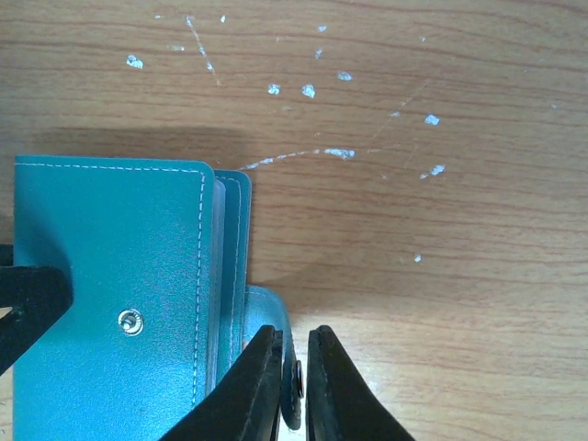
Operator: How far is the spot at (461, 243) to the spot at (365, 219)?
A. 10.4 cm
B. 6.1 cm
C. 3.6 cm
D. 2.1 cm
Robot: C. 3.6 cm
Operator: Can you tell how far the spot at (94, 265) is from the camera?
A. 11.4 cm
B. 6.3 cm
Robot: A. 11.4 cm
Operator: Work out how far the spot at (94, 265) is from the spot at (574, 294).
A. 16.8 cm
B. 8.0 cm
Robot: A. 16.8 cm
Operator: What distance separates the spot at (574, 294) from the camera?
A. 13.0 cm
B. 1.3 cm
C. 6.1 cm
D. 2.9 cm
Robot: A. 13.0 cm
